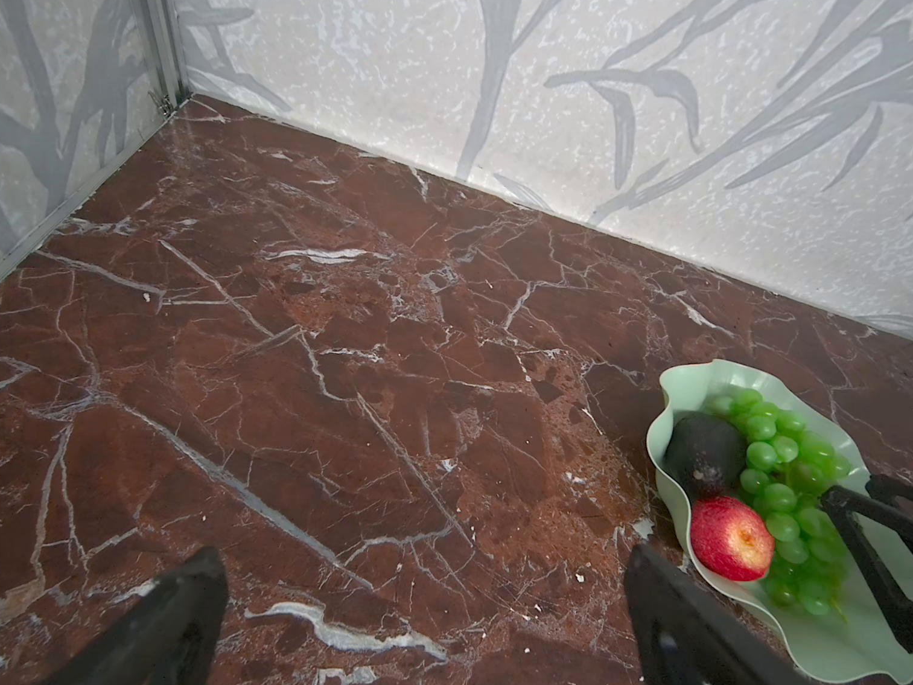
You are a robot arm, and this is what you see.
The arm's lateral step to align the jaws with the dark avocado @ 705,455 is twenty-four centimetres to the right.
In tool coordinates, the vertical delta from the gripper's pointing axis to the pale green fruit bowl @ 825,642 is twenty-one centimetres down.
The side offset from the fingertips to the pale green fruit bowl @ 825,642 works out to twenty-eight centimetres to the right.
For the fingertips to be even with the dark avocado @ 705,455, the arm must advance nineteen centimetres.
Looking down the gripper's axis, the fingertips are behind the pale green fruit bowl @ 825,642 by ten centimetres.
